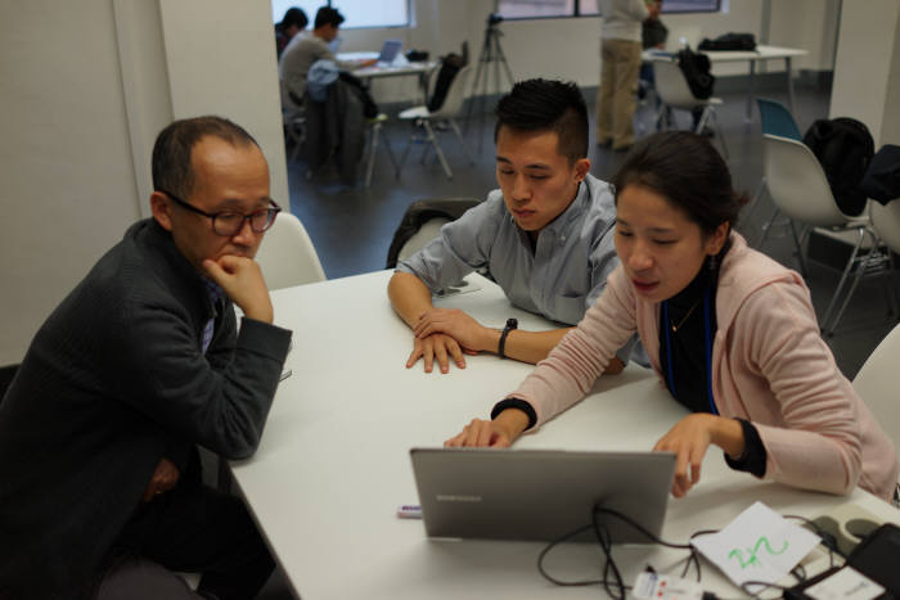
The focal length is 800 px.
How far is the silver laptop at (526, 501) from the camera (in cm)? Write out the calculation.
Edge pixels: (416, 491), (669, 496)
Actual size ≈ 33.2 cm
Apparent size = √((669 - 416)² + (496 - 491)²) = 253 px
Distance = focal length × actual size / apparent size = 800 × 33.2 / 253 = 105.0 cm
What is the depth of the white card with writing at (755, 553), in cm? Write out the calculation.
Edge pixels: (691, 543), (820, 540)
Actual size ≈ 17.3 cm
Apparent size = √((820 - 691)² + (543 - 540)²) = 129 px
Distance = focal length × actual size / apparent size = 800 × 17.3 / 129 = 107.3 cm
